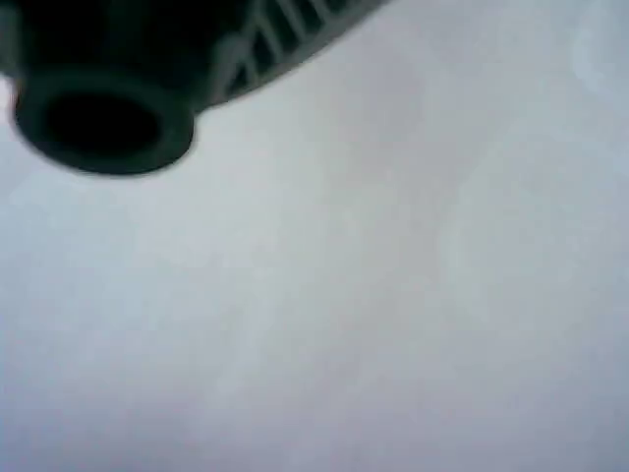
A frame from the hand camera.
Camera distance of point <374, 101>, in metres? 0.186 m from the camera.
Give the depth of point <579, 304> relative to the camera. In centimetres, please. It's roughly 21.8 cm from the lens.
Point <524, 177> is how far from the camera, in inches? Depth: 7.7 in.
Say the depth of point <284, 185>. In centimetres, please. Point <284, 185> sits about 19.9 cm away.
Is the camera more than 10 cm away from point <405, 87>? Yes.
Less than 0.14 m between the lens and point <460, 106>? No.
